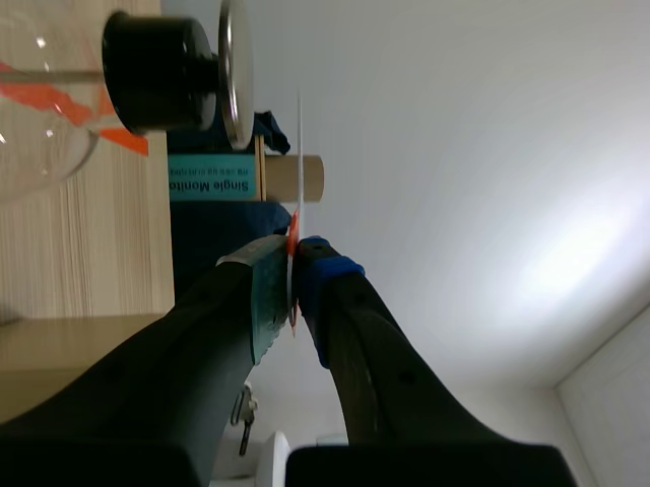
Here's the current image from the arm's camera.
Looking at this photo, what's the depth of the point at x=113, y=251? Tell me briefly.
Maybe 34 cm.
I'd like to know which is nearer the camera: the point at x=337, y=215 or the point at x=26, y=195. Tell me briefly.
Should be the point at x=26, y=195.
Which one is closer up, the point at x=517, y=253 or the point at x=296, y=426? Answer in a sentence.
I'd say the point at x=517, y=253.
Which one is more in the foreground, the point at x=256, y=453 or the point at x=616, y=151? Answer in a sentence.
The closer one is the point at x=616, y=151.
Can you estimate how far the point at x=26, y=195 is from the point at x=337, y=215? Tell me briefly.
About 104 cm, straight-line.
